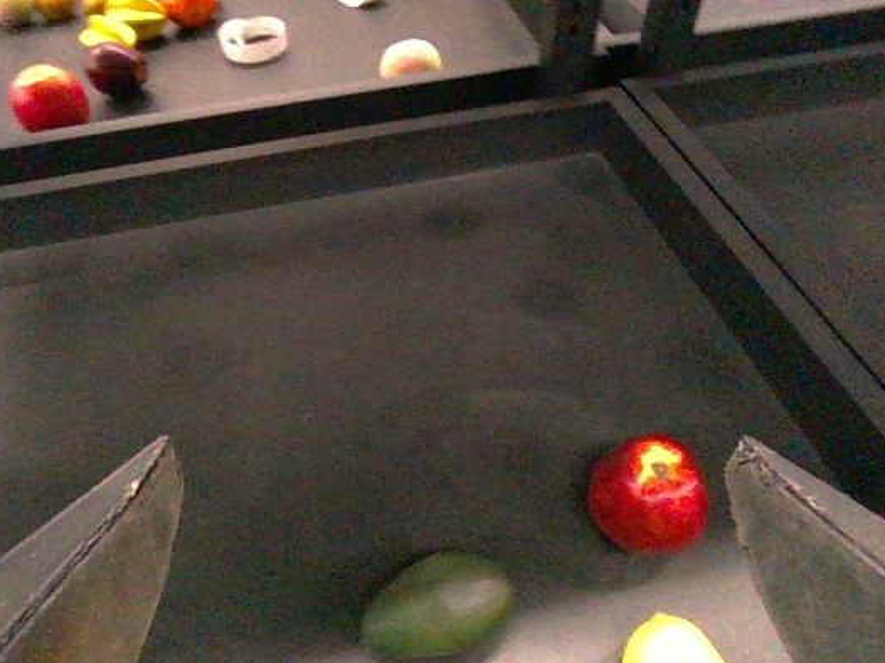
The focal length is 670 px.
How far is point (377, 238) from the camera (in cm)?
69.4
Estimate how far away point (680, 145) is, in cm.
69.2
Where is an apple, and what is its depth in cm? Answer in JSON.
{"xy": [650, 493], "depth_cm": 43.6}
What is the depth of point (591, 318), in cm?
61.1
